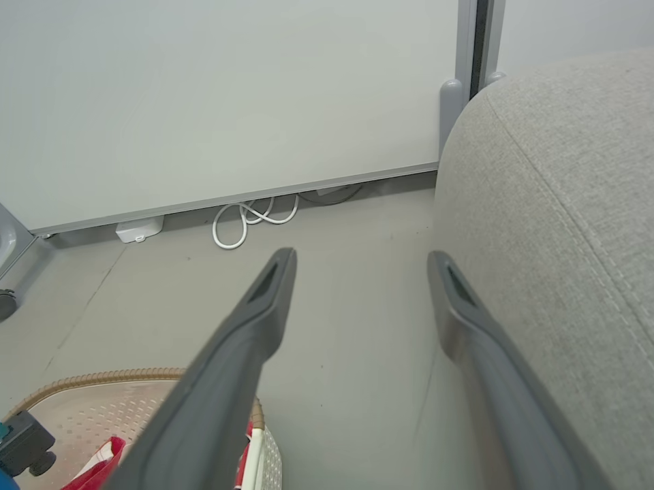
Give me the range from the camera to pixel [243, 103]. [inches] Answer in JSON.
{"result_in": 23.0}
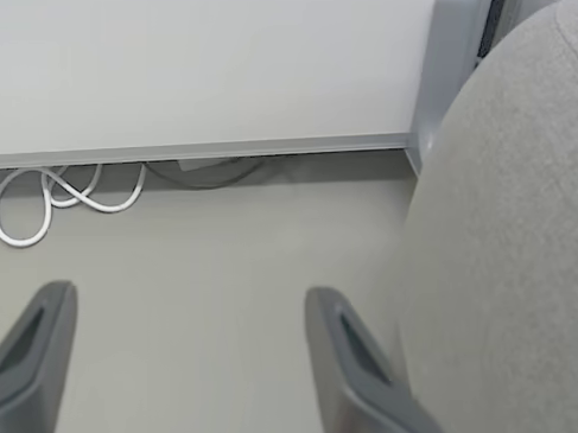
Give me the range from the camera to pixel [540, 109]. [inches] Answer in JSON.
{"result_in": 11.0}
